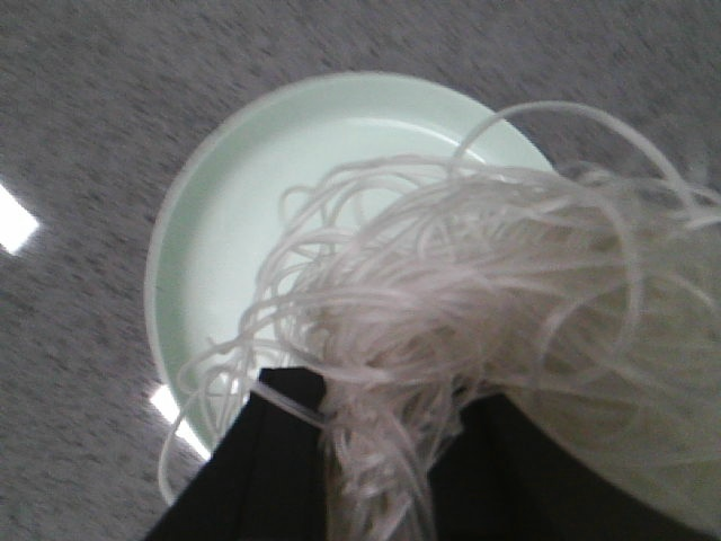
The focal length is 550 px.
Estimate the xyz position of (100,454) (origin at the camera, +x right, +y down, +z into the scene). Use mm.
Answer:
(-109, 84, 238)

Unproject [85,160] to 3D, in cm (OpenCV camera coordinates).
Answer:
(-13.8, -4.9, 28.4)

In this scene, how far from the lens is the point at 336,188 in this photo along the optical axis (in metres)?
0.259

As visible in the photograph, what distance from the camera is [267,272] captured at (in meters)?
0.250

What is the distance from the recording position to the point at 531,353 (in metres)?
0.111

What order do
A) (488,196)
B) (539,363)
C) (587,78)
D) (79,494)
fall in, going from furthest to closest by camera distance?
1. (587,78)
2. (79,494)
3. (488,196)
4. (539,363)

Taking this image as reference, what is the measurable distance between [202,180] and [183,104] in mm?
57

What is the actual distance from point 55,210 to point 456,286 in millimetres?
225

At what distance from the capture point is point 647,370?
0.215 meters

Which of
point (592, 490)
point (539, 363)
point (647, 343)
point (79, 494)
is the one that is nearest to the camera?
point (592, 490)

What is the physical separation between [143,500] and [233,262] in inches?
4.17

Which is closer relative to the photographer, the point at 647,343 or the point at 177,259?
the point at 647,343

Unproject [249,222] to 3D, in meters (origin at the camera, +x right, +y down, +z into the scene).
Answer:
(-0.050, -0.016, 0.260)

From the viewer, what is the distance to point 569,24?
11.01 inches

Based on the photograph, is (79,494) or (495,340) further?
(79,494)

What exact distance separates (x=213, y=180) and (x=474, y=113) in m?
0.124

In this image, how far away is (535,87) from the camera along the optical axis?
10.64 inches

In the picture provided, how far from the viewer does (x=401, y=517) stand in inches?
3.70

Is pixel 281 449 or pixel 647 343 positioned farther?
pixel 647 343

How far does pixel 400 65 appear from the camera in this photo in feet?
0.925

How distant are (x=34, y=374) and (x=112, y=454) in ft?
0.175

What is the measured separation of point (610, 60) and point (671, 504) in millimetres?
198

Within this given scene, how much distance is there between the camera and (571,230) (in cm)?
17.1
